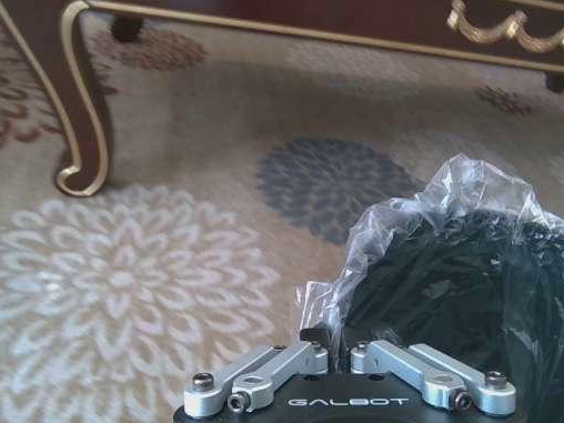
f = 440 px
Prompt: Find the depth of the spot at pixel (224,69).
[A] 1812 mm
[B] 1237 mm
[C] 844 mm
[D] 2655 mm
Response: B

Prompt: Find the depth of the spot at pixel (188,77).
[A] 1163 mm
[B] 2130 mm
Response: A

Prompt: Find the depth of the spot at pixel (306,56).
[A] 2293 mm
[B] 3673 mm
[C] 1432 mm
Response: C

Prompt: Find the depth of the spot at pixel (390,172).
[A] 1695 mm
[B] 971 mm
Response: B

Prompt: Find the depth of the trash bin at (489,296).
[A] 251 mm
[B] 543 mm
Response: A

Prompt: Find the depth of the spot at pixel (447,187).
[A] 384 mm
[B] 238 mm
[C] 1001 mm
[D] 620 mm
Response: B

